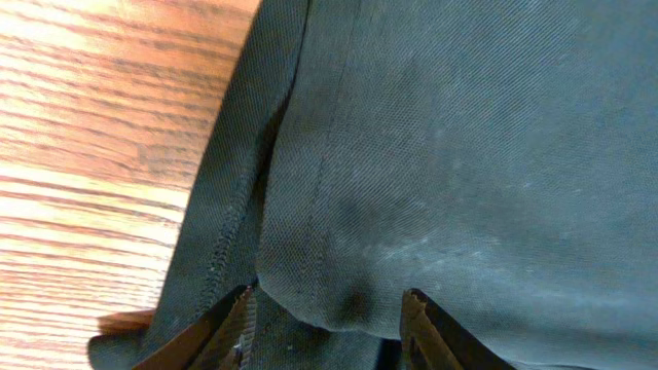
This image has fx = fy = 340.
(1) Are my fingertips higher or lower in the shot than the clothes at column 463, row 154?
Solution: lower
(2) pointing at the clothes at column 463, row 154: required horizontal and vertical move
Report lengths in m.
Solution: 0.049 m right / 0.029 m up
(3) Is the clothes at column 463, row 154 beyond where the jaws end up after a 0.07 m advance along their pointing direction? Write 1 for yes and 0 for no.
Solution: 0
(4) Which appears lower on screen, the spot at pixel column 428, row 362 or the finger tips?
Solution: the spot at pixel column 428, row 362
